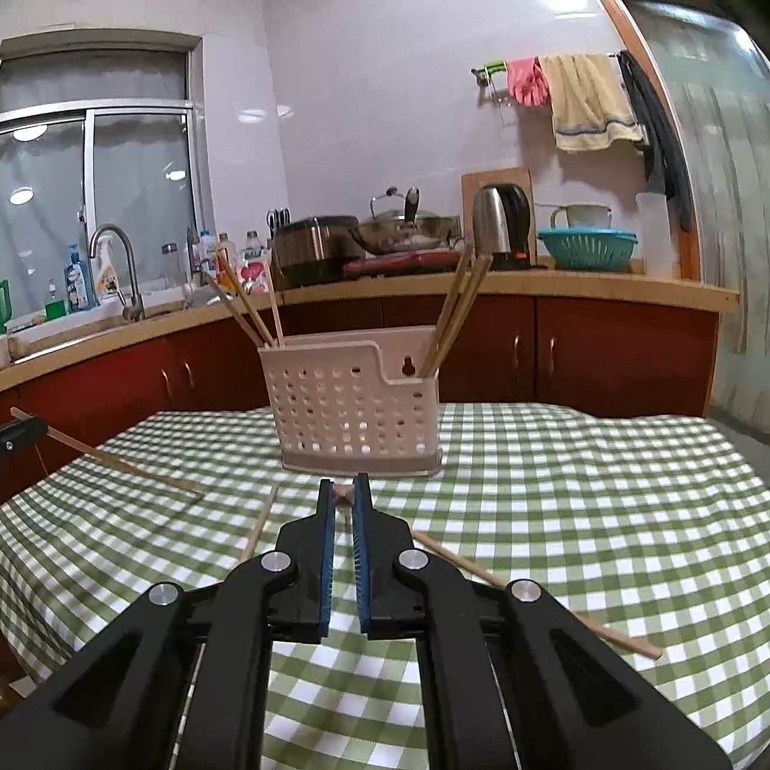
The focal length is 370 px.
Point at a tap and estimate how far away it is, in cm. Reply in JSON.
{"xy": [133, 311], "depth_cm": 110.2}
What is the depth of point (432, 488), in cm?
34.6
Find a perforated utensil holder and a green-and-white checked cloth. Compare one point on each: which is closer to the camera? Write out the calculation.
Perforated utensil holder: at (350, 404), depth: about 36.1 cm
Green-and-white checked cloth: at (630, 562), depth: about 19.0 cm
Depths: 19.0 < 36.1
Answer: green-and-white checked cloth
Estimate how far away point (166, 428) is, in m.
0.618
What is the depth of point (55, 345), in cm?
98.3
